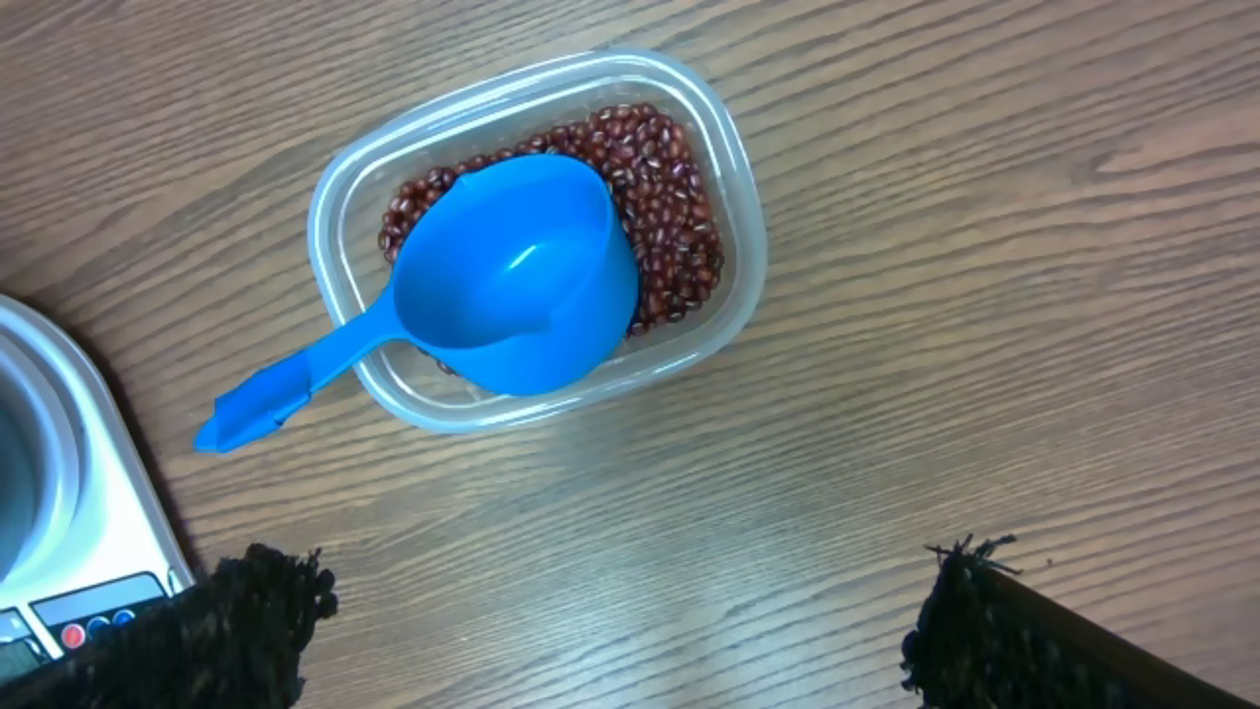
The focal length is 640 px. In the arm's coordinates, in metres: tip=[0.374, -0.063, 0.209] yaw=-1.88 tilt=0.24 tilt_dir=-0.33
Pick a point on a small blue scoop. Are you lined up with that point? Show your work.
Small blue scoop: at (508, 296)
Going straight down, the gripper lands at: (624, 370)
Gap right in the image ≈ -0.049 m
Gap up in the image ≈ 0.024 m
Image right, in the arm's axes = (cos(yaw), sin(yaw)) = (cos(-1.88), sin(-1.88)) = (-0.304, -0.953)
Image up, in the arm's axes = (-sin(yaw), cos(yaw)) = (0.953, -0.304)
Move = gap right * image right + gap up * image up = -0.049 * (-0.304, -0.953) + 0.024 * (0.953, -0.304) = (0.038, 0.039) m
New position = tip + move = (0.374, -0.063) + (0.038, 0.039) = (0.412, -0.024) m
Distance to move = sqrt(0.038^2 + 0.039^2) = 0.054 m
Lined up (within 0.02 m)? 0.054 >= 0.02, so no
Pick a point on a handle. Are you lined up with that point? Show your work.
Handle: at (256, 406)
Going straight down, the gripper lands at: (624, 370)
Gap right in the image ≈ -0.130 m
Gap up in the image ≈ -0.010 m
Image right, in the arm's axes = (cos(yaw), sin(yaw)) = (cos(-1.88), sin(-1.88)) = (-0.304, -0.953)
Image up, in the arm's axes = (-sin(yaw), cos(yaw)) = (0.953, -0.304)
Move = gap right * image right + gap up * image up = -0.130 * (-0.304, -0.953) + (-0.010) * (0.953, -0.304) = (0.030, 0.127) m
New position = tip + move = (0.374, -0.063) + (0.030, 0.127) = (0.404, 0.064) m
Distance to move = sqrt(0.030^2 + 0.127^2) = 0.130 m
Lined up (within 0.02 m)? 0.130 >= 0.02, so no
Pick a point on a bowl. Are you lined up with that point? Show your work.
Bowl: at (475, 121)
Going straight down, the gripper lands at: (624, 370)
Gap right in the image ≈ -0.055 m
Gap up in the image ≈ 0.091 m
Image right, in the arm's axes = (cos(yaw), sin(yaw)) = (cos(-1.88), sin(-1.88)) = (-0.304, -0.953)
Image up, in the arm's axes = (-sin(yaw), cos(yaw)) = (0.953, -0.304)
Move = gap right * image right + gap up * image up = -0.055 * (-0.304, -0.953) + 0.091 * (0.953, -0.304) = (0.103, 0.025) m
New position = tip + move = (0.374, -0.063) + (0.103, 0.025) = (0.477, -0.038) m
Distance to move = sqrt(0.103^2 + 0.025^2) = 0.106 m
Lined up (within 0.02 m)? 0.106 >= 0.02, so no
